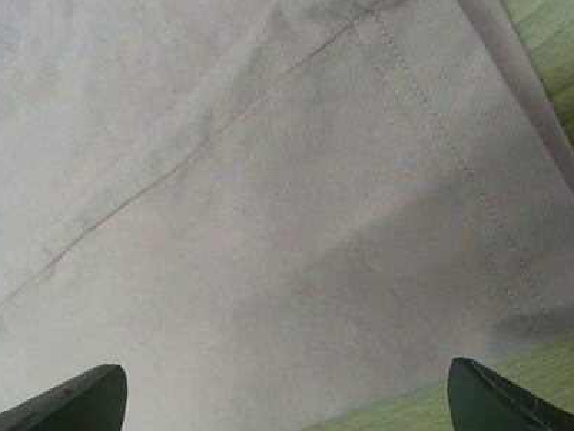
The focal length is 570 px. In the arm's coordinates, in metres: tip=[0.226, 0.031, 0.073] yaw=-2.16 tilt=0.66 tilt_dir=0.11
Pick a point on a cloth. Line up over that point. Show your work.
Cloth: pixel (271, 182)
Where the gripper would land: (352, 310)
Gap right in the image ≈ -0.027 m
Gap up in the image ≈ 0.041 m
Image right, in the arm's axes = (cos(yaw), sin(yaw)) = (cos(-2.16), sin(-2.16)) = (-0.556, -0.831)
Image up, in the arm's axes = (-sin(yaw), cos(yaw)) = (0.831, -0.556)
Move = gap right * image right + gap up * image up = -0.027 * (-0.556, -0.831) + 0.041 * (0.831, -0.556) = (0.049, 0.000) m
Goal = tip + move = (0.226, 0.031) + (0.049, 0.000) = (0.275, 0.031) m
Distance to move = sqrt(0.049^2 + 0.000^2) = 0.049 m
Lined up before the move (within 0.02 m)? 0.049 >= 0.02, so no
